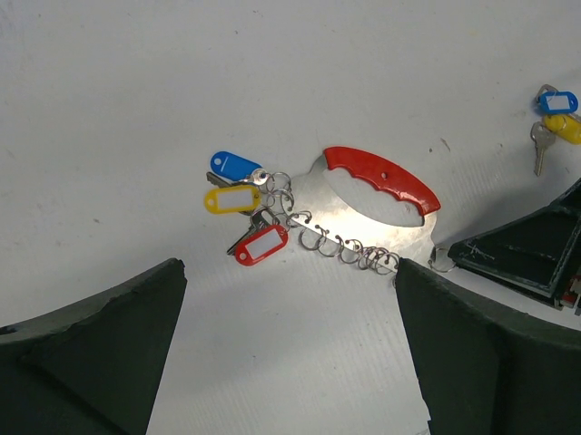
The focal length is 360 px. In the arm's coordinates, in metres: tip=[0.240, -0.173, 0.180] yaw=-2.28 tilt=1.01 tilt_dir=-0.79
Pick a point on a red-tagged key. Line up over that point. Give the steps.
Red-tagged key: at (270, 239)
Going straight down, the gripper lands at: (268, 264)
Gap right in the picture ≈ 0.001 m
Gap up in the picture ≈ 0.022 m
Picture right, in the arm's axes = (cos(yaw), sin(yaw)) = (cos(-2.28), sin(-2.28)) = (-0.651, -0.759)
Picture up, in the arm's axes = (-sin(yaw), cos(yaw)) = (0.759, -0.651)
Move = gap right × picture right + gap up × picture up = 0.001 × (-0.651, -0.759) + 0.022 × (0.759, -0.651) = (0.016, -0.015) m
Goal = tip + move = (0.240, -0.173) + (0.016, -0.015) = (0.256, -0.188) m
Length of the move = √(0.016² + (-0.015)²) = 0.022 m
Lined up before the move (within 0.02 m)? 0.022 ≥ 0.02, so no
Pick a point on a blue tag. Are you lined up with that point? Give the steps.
Blue tag: at (227, 165)
Going straight down, the gripper lands at: (268, 264)
Gap right in the picture ≈ -0.038 m
Gap up in the picture ≈ 0.086 m
Picture right, in the arm's axes = (cos(yaw), sin(yaw)) = (cos(-2.28), sin(-2.28)) = (-0.651, -0.759)
Picture up, in the arm's axes = (-sin(yaw), cos(yaw)) = (0.759, -0.651)
Move = gap right × picture right + gap up × picture up = -0.038 × (-0.651, -0.759) + 0.086 × (0.759, -0.651) = (0.090, -0.027) m
Goal = tip + move = (0.240, -0.173) + (0.090, -0.027) = (0.330, -0.200) m
Length of the move = √(0.090² + (-0.027)²) = 0.094 m
Lined up (within 0.02 m)? 0.094 ≥ 0.02, so no
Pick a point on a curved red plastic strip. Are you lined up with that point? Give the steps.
Curved red plastic strip: at (388, 177)
Going straight down, the gripper lands at: (268, 264)
Gap right in the picture ≈ 0.106 m
Gap up in the picture ≈ 0.081 m
Picture right, in the arm's axes = (cos(yaw), sin(yaw)) = (cos(-2.28), sin(-2.28)) = (-0.651, -0.759)
Picture up, in the arm's axes = (-sin(yaw), cos(yaw)) = (0.759, -0.651)
Move = gap right × picture right + gap up × picture up = 0.106 × (-0.651, -0.759) + 0.081 × (0.759, -0.651) = (-0.008, -0.133) m
Goal = tip + move = (0.240, -0.173) + (-0.008, -0.133) = (0.232, -0.306) m
Length of the move = √((-0.008)² + (-0.133)²) = 0.133 m
Lined up (within 0.02 m)? 0.133 ≥ 0.02, so no
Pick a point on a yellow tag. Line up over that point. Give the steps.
Yellow tag: at (237, 198)
Going straight down, the gripper lands at: (268, 264)
Gap right in the picture ≈ -0.029 m
Gap up in the picture ≈ 0.057 m
Picture right, in the arm's axes = (cos(yaw), sin(yaw)) = (cos(-2.28), sin(-2.28)) = (-0.651, -0.759)
Picture up, in the arm's axes = (-sin(yaw), cos(yaw)) = (0.759, -0.651)
Move = gap right × picture right + gap up × picture up = -0.029 × (-0.651, -0.759) + 0.057 × (0.759, -0.651) = (0.062, -0.015) m
Goal = tip + move = (0.240, -0.173) + (0.062, -0.015) = (0.302, -0.188) m
Length of the move = √(0.062² + (-0.015)²) = 0.064 m
Lined up before the move (within 0.02 m)? 0.064 ≥ 0.02, so no
